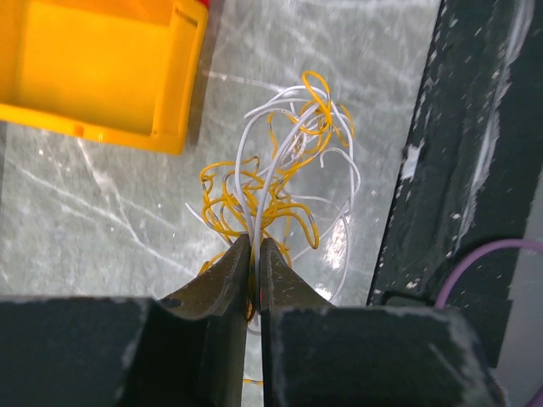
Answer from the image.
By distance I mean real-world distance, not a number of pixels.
- The spot at (144,175) is how far from the spot at (390,127)? Round it.
- 22 cm
- How far is the spot at (347,139) away from the spot at (483,44)? Round it.
- 14 cm
- Length of the straight line joining the spot at (316,180) and the spot at (184,12)? Round it.
- 17 cm
